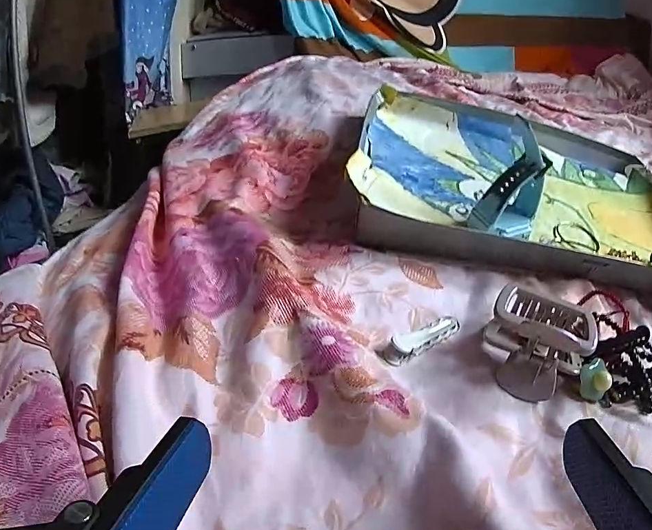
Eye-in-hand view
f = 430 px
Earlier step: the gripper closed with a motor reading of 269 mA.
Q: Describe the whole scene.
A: A rumpled pink bedspread with a flower pattern fills most of the view, with two hair clips and some dark beaded items lying on it. An open grey box with a colourful painted-looking inside holds a blue-grey band and a few small things. Clothes and a brightly coloured fabric are in the background, and the gripper's blue and black fingers show at the bottom.
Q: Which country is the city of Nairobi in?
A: Kenya
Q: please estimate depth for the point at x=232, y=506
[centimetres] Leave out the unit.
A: 14.6
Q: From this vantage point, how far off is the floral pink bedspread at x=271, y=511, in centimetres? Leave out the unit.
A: 14.7
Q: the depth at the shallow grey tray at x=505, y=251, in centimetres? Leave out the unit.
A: 28.2
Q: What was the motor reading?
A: 269 mA
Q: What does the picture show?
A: A gripper is over a pink floral bedspread with hair clips, dark beaded items and an open box holding a blue-grey watch-like band.
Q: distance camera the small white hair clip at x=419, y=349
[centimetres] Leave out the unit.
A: 22.6
